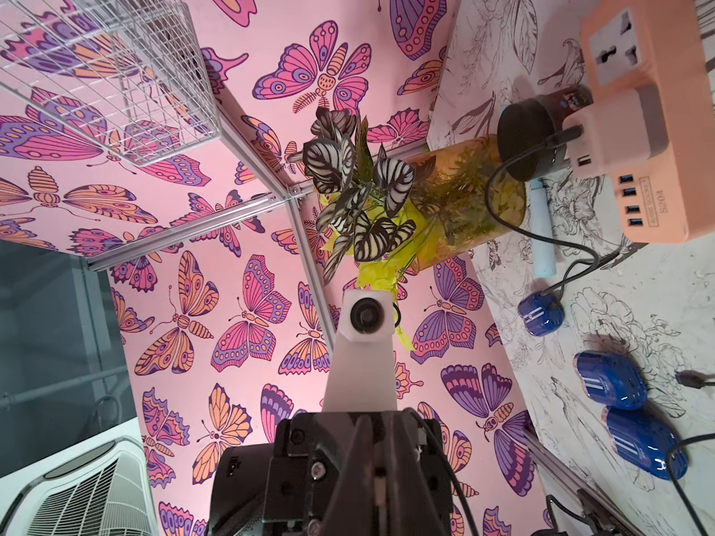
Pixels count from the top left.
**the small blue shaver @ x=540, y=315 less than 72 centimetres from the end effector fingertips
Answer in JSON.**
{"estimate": true}

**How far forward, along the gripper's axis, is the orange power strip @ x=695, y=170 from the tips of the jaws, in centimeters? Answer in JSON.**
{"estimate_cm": 13.0}

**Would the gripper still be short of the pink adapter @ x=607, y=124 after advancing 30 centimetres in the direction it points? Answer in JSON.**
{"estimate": false}

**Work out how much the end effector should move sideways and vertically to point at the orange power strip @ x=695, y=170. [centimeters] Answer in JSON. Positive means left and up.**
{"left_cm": -19.5, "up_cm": 5.2}

